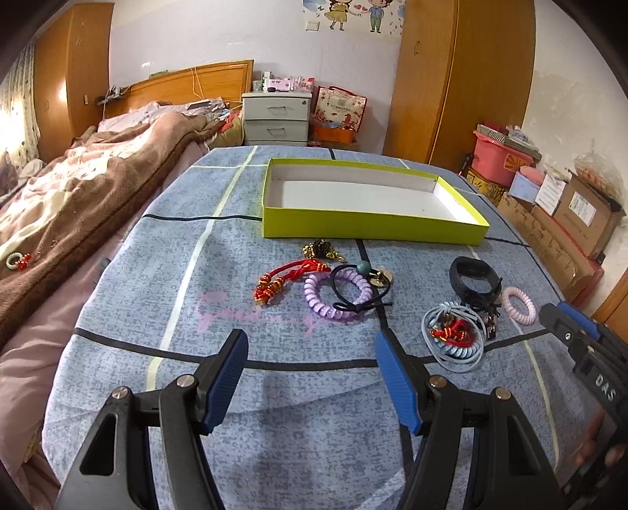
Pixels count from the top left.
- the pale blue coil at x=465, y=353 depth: 14.7 cm.
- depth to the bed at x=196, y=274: 18.8 cm.
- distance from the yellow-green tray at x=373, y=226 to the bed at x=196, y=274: 17.1 cm.
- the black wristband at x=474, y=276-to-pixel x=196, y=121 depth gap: 81.7 cm.
